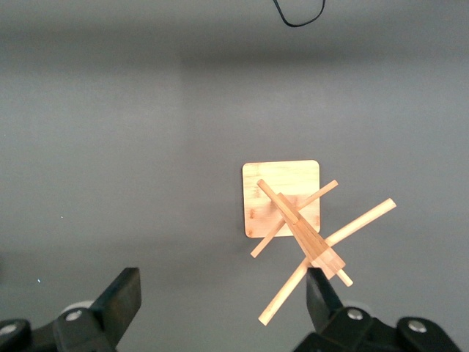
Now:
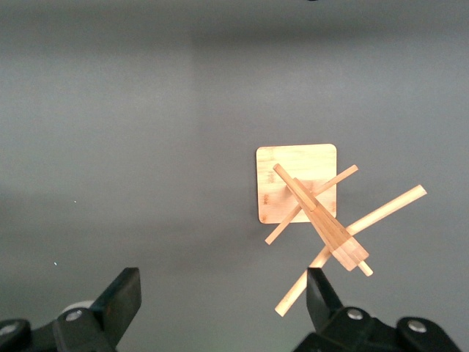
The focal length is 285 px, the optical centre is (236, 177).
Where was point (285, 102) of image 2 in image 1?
[270, 120]
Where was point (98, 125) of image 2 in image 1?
[88, 141]
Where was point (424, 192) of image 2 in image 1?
[394, 205]
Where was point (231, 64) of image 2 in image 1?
[218, 84]
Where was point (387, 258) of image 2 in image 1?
[369, 270]
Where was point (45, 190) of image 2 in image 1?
[31, 205]
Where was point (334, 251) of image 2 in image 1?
[313, 261]
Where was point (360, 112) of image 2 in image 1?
[341, 130]
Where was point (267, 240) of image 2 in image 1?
[252, 254]
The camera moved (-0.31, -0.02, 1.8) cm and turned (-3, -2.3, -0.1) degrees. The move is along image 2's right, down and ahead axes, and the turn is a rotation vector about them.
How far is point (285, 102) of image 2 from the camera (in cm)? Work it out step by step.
In image 1: (270, 120)
Lens distortion: small
With the camera's turn undone = (270, 120) rotated by (3, 2.3, 0.1) degrees = (282, 104)
Shift in x = 282 − 285 = -3 px, too small to triangulate
Depth ≈ 57.0 cm
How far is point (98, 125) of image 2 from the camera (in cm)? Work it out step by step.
In image 1: (88, 141)
Lens distortion: small
With the camera's turn undone = (88, 141) rotated by (3, 2.3, 0.1) degrees = (101, 126)
Shift in x = 101 − 98 = 3 px, too small to triangulate
Depth ≈ 59.1 cm
